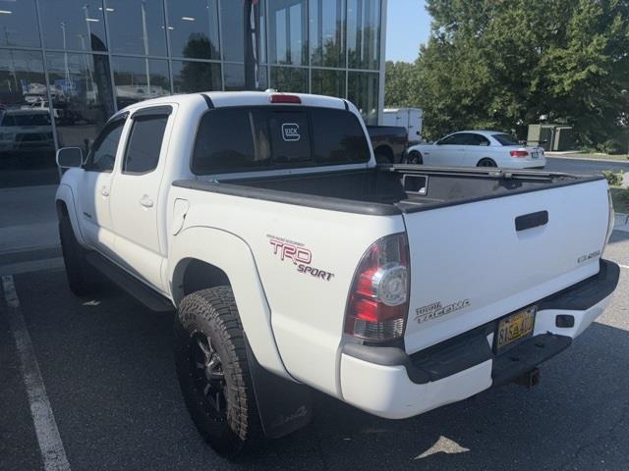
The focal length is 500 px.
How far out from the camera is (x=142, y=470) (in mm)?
2654

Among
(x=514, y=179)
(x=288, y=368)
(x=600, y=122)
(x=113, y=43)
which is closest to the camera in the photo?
(x=288, y=368)

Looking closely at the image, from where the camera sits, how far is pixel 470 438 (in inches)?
115

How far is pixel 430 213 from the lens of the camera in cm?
201

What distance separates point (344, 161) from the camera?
13.4ft

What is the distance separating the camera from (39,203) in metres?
10.5

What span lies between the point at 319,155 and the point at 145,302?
1687 millimetres

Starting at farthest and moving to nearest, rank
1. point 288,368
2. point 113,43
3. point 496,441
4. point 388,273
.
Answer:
point 113,43 → point 496,441 → point 288,368 → point 388,273

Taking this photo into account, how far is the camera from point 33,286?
5.67 meters

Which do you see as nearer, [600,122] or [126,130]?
[126,130]

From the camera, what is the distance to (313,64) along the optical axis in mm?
16500

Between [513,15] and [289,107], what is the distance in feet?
99.7

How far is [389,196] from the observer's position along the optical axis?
13.8 feet

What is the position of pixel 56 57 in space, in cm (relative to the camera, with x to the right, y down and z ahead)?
(-645, -446, 1252)

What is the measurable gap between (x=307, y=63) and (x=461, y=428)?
15064 mm

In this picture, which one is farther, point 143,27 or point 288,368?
point 143,27

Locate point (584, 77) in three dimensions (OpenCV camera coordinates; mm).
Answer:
(14801, -8708, 27484)

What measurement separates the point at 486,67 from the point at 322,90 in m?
17.2

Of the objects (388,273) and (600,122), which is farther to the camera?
(600,122)

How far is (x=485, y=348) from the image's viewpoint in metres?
2.24

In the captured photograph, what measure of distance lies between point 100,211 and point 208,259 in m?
2.09

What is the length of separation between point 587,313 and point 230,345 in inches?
75.3

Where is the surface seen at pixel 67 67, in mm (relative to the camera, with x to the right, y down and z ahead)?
(-6260, -4269, 12688)
